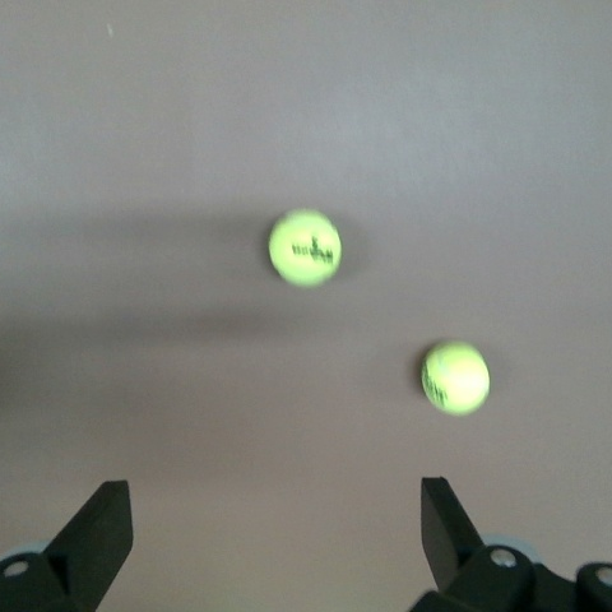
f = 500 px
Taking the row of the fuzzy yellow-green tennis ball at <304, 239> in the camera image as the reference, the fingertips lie below it.
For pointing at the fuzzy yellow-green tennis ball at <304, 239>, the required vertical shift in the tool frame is up.
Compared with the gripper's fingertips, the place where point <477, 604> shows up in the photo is lower.
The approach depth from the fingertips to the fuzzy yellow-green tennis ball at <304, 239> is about 299 millimeters.
